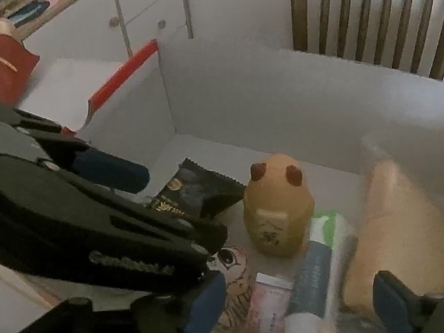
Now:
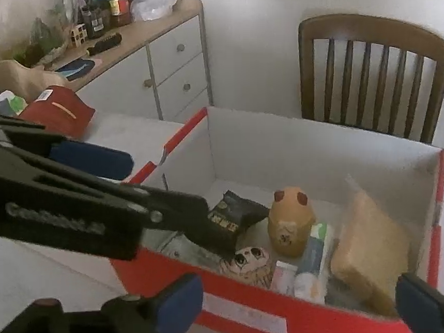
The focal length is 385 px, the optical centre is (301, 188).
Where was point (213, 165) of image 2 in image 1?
[174, 119]
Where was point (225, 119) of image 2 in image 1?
[185, 53]
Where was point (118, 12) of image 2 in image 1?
out of view
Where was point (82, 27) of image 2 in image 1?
out of view
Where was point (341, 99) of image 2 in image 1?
[338, 33]
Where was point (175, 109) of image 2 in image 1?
hidden
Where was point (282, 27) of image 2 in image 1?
out of view
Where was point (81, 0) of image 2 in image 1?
out of view
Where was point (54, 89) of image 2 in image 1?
out of view
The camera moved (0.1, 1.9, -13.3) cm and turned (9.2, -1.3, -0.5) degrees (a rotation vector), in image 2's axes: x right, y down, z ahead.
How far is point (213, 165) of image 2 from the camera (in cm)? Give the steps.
Same point in image 1: (174, 119)
Lens distortion: too large to triangulate
Depth ≈ 48.5 cm
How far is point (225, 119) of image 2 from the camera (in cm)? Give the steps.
Same point in image 1: (185, 53)
Lens distortion: too large to triangulate
Depth ≈ 43.5 cm
